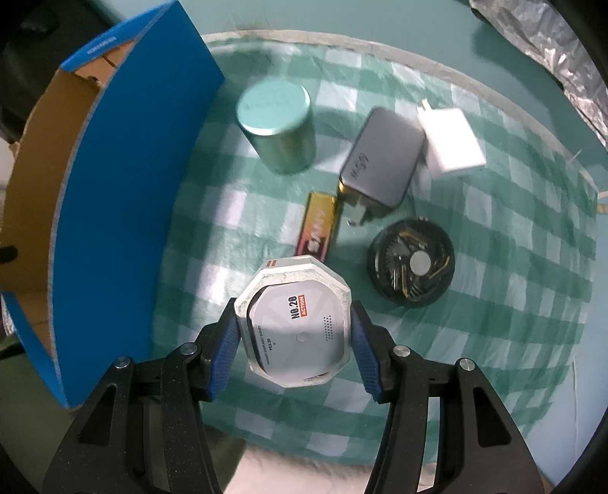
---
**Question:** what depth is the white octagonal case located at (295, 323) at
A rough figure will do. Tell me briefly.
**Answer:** 4 in, roughly.

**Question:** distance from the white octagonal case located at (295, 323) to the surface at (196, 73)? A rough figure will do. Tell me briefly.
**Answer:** They're about 8 in apart.

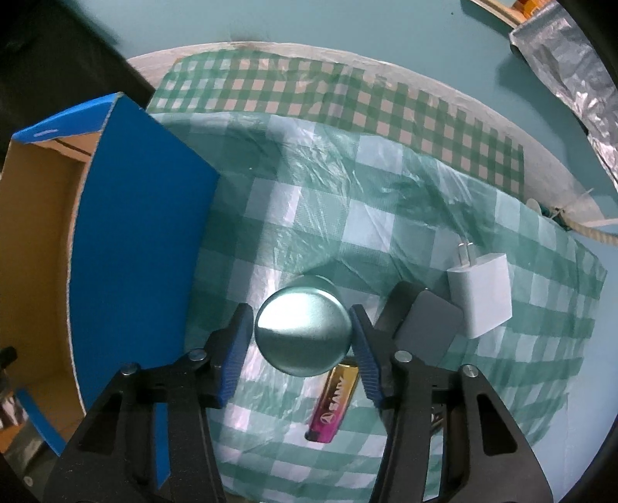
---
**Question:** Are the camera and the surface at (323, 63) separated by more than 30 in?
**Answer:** No.

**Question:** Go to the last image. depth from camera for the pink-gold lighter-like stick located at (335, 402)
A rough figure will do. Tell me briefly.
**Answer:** I'd estimate 6 in.

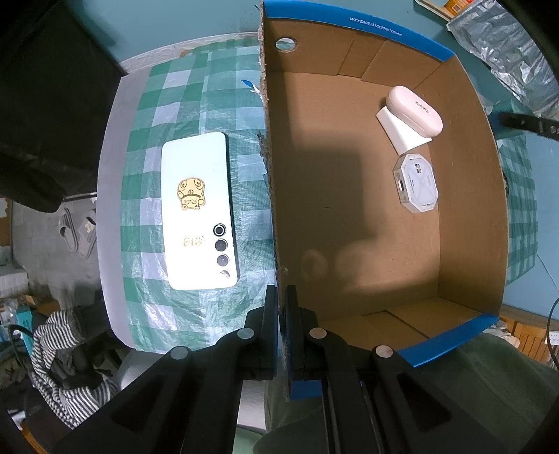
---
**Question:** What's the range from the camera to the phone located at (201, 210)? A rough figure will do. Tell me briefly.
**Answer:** Roughly 8 in.

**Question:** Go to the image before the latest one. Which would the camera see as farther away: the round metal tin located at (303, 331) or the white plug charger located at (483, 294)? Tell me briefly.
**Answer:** The white plug charger is more distant.

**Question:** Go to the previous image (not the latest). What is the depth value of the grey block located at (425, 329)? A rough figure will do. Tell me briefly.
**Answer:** The depth is 5 in.

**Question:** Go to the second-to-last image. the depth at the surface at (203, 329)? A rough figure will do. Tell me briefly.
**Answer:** I'd say 7 in.

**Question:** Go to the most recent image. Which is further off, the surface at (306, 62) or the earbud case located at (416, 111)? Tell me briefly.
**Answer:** The surface at (306, 62), I'd say.

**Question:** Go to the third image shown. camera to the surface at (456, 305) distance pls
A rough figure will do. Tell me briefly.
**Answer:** That's 7 in.

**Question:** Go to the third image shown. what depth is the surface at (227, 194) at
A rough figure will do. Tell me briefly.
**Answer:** Roughly 8 in.

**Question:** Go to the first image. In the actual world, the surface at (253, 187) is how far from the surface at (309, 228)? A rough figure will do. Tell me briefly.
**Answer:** About 2 in.

